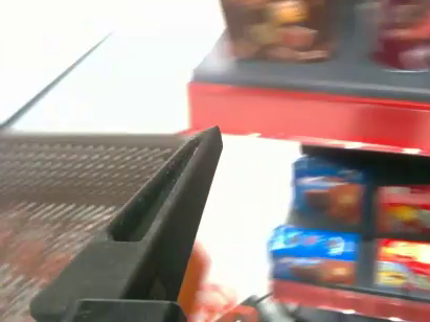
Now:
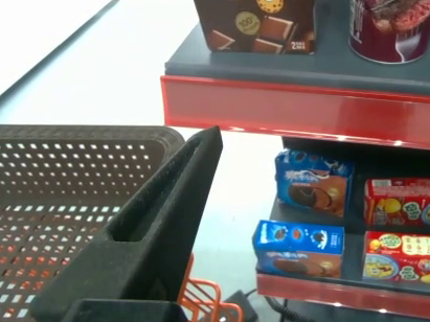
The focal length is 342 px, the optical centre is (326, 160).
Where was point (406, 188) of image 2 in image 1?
[422, 196]
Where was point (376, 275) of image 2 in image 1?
[390, 283]
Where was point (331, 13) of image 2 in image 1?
[350, 22]
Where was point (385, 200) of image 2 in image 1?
[400, 207]
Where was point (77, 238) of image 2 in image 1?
hidden
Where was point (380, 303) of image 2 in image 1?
[392, 312]
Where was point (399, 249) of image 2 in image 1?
[414, 257]
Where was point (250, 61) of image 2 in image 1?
[272, 68]
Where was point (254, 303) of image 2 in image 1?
[268, 308]
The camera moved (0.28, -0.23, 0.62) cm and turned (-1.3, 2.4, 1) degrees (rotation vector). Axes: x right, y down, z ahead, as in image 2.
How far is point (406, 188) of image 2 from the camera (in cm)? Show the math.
Match in image 1: (422, 196)
Lens distortion: small
Corrected for the turn = (422, 196) rotated by (1.3, -2.4, -1) degrees = (407, 186)
Shift in y = 186 − 188 = -2 px, too small to triangulate
Depth ≈ 56.4 cm
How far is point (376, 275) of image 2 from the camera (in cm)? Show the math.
Match in image 1: (390, 283)
Lens distortion: small
Corrected for the turn = (390, 283) rotated by (1.3, -2.4, -1) degrees = (377, 272)
Shift in y = 272 − 275 = -3 px, too small to triangulate
Depth ≈ 53.5 cm
